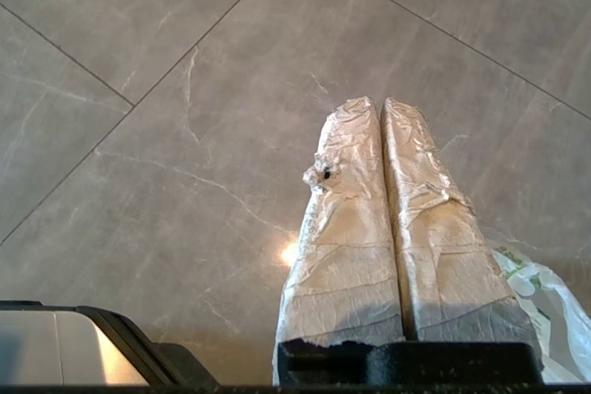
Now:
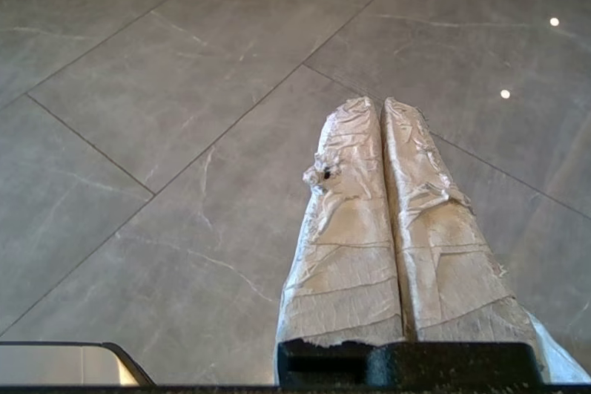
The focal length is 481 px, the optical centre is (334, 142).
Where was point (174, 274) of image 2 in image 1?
[162, 195]
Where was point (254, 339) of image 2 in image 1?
[250, 263]
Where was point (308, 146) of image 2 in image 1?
[304, 50]
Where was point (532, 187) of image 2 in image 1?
[554, 96]
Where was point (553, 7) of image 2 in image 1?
out of view
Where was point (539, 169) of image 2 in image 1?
[564, 76]
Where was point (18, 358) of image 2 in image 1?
out of view
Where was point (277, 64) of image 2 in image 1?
out of view
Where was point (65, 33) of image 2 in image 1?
out of view
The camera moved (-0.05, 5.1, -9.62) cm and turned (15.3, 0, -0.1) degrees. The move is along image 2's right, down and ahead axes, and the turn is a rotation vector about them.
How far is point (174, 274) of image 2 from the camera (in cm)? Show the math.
In image 1: (162, 195)
Lens distortion: small
Without the rotation = (162, 195) rotated by (-15.3, 0, 0.1) degrees = (150, 332)
Shift in y = 332 - 274 = 58 px
Pixels from centre = 332 - 142 = 190 px
Depth = (focal length * move down - pixels from centre * move ahead) / shift = (481 * 5.1 - 190 * (-9.62)) / 58 = (2453.1 - (-1827.8)) / 58 = 4280.9 / 58 = 73.8 cm
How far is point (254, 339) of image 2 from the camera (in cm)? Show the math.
In image 1: (250, 263)
Lens distortion: small
Without the rotation = (250, 263) rotated by (-15.3, 0, 0.1) degrees = (240, 413)
Shift in y = 413 - 339 = 74 px
Pixels from centre = 413 - 142 = 271 px
Depth = (focal length * move down - pixels from centre * move ahead) / shift = (481 * 5.1 - 271 * (-9.62)) / 74 = (2453.1 - (-2607.02)) / 74 = 5060.12 / 74 = 68.4 cm
